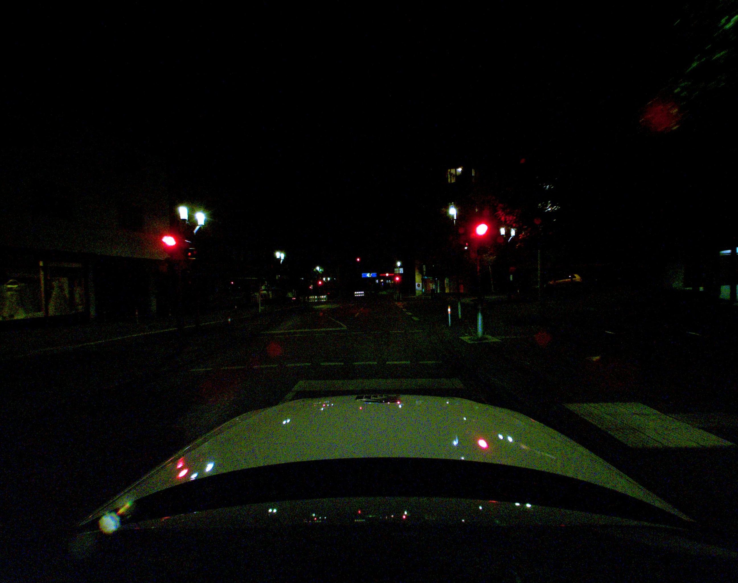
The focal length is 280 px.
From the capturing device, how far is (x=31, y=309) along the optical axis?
12.8 m

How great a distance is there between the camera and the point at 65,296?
526 inches

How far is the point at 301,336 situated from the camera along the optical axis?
977 centimetres

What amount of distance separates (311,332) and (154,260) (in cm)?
1423

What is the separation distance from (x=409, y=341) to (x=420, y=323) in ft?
13.2

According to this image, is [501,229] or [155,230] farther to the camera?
[155,230]

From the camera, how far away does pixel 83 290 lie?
13.6m

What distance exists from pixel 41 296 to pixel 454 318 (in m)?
19.6

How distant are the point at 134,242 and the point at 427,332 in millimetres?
17152

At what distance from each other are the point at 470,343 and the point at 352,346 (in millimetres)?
3132

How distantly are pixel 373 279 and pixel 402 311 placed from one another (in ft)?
147

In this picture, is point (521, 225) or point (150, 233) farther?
point (150, 233)

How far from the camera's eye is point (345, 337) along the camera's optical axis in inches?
357

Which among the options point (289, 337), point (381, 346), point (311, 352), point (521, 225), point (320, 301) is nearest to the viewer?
point (521, 225)

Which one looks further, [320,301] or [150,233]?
[320,301]

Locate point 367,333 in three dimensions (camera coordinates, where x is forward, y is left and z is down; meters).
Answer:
(9.77, 0.25, 1.51)

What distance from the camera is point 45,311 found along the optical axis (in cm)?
1329

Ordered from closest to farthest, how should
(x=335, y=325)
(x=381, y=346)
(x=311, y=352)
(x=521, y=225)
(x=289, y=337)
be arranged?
(x=521, y=225)
(x=311, y=352)
(x=381, y=346)
(x=289, y=337)
(x=335, y=325)

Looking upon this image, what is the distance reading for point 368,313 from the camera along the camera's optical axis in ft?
60.3

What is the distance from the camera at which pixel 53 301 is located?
1311 cm

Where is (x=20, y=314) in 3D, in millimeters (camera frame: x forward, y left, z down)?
(11835, 15145, 1061)

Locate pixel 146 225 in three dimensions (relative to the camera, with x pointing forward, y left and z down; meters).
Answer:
(16.42, 13.52, -3.78)

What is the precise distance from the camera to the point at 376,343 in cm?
790
